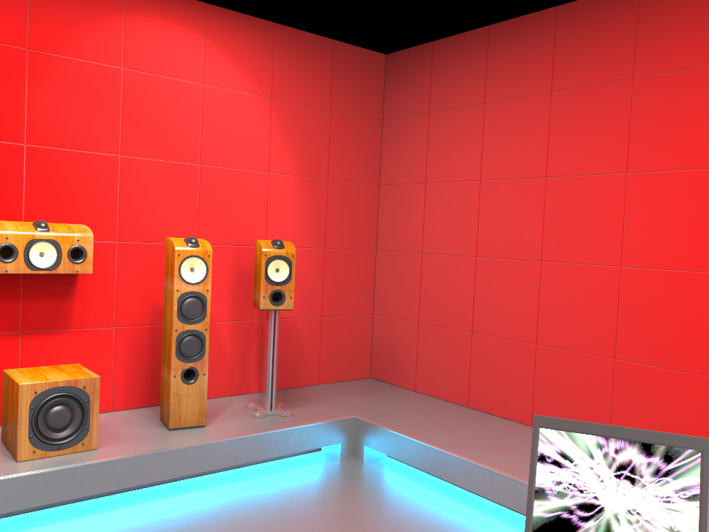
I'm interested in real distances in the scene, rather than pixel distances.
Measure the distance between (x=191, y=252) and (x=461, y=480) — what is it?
1.85 m

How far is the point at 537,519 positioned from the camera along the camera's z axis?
4.45 feet

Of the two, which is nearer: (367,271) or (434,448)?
(434,448)

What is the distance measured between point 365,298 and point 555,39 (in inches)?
88.7

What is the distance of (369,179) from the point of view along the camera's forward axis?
494 cm

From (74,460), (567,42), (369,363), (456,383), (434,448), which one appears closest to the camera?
(74,460)

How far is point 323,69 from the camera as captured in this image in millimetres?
4609

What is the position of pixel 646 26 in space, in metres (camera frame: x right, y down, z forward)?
(1.52, -1.25, 3.39)

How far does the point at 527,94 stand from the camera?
396cm

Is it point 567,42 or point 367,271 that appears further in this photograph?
point 367,271

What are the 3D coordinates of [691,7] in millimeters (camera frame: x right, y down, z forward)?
(1667, -1277, 3213)

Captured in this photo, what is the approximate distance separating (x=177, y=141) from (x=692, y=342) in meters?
3.06

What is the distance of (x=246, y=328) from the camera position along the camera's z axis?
4346 mm

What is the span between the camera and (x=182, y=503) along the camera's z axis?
3182mm

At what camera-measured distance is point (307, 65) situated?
4.52 metres

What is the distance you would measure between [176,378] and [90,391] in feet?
1.62

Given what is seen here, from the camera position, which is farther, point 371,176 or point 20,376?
point 371,176

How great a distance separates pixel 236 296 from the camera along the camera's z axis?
4.28 metres

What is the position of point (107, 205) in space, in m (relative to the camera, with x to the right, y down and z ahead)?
(-1.42, -0.34, 3.72)

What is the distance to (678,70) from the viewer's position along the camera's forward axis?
3261mm

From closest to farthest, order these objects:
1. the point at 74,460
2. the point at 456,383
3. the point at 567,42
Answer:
the point at 74,460 < the point at 567,42 < the point at 456,383

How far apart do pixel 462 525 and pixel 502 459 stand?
1.34ft

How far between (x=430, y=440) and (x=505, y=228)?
1.41 meters
